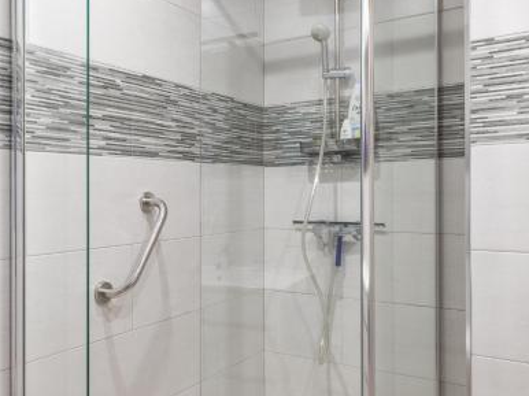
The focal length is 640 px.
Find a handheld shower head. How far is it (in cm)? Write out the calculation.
Pixel: (322, 41)
Opposite edges: (318, 23), (326, 70)
Size in the image = √((326 - 318)² + (70 - 23)²) = 48 px
True size ≈ 15.9 cm
Distance = focal length × true size / size in the image = 640 × 15.9 / 48 = 212.0 cm
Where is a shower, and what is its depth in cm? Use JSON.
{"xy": [325, 145], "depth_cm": 213.0}
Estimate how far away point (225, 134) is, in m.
2.25
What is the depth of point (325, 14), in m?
2.13
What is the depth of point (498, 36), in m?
2.22
